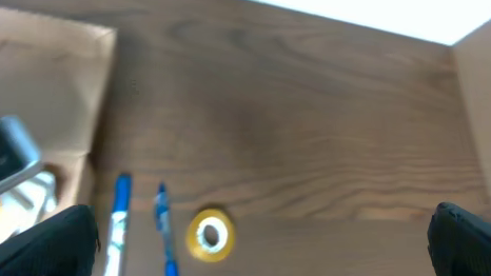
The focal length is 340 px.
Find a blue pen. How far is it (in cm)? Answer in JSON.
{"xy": [161, 198], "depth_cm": 40.5}
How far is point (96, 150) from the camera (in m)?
0.41
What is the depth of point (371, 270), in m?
0.46
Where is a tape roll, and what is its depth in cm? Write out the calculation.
Pixel: (208, 251)
Opposite edges: (210, 209), (210, 261)
Apparent size = 261 − 209 = 52 px
Actual size ≈ 5.8 cm
Distance from the camera = focal length × actual size / apparent size = 340 × 5.8 / 52 = 37.9 cm
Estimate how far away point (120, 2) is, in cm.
49.6
